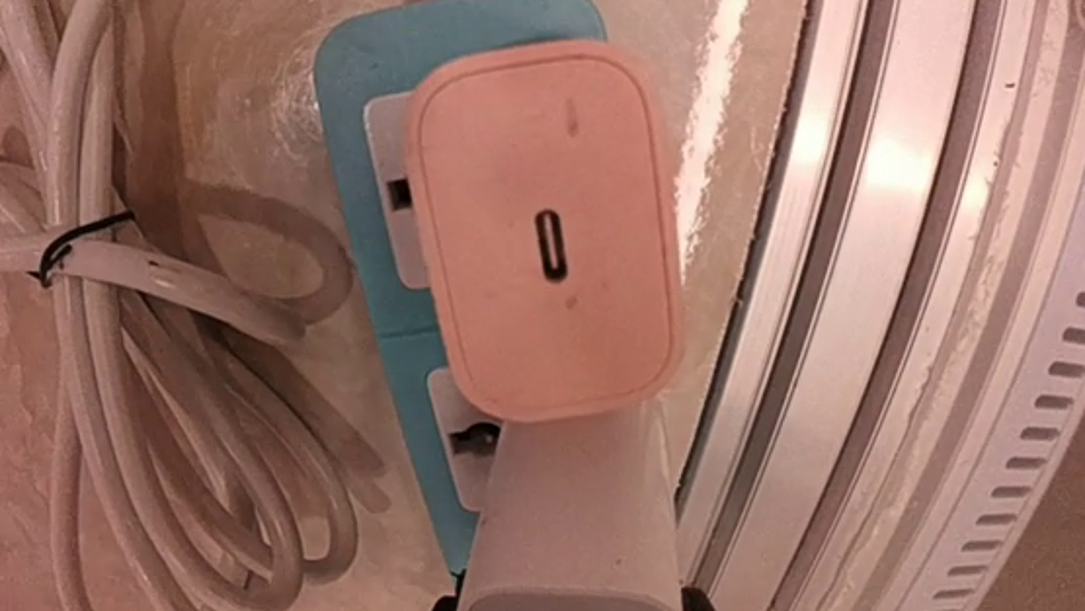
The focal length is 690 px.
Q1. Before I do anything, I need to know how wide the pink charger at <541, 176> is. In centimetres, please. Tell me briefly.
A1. For the pink charger at <541, 176>, the width is 2.8 centimetres.

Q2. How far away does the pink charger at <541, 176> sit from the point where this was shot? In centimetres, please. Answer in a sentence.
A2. The range from the camera to the pink charger at <541, 176> is 7.4 centimetres.

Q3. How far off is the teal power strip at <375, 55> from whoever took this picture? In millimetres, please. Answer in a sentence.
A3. The z-distance from the camera to the teal power strip at <375, 55> is 104 millimetres.

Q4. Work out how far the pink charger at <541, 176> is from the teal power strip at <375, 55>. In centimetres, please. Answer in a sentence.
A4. distance from the pink charger at <541, 176> to the teal power strip at <375, 55> is roughly 4.8 centimetres

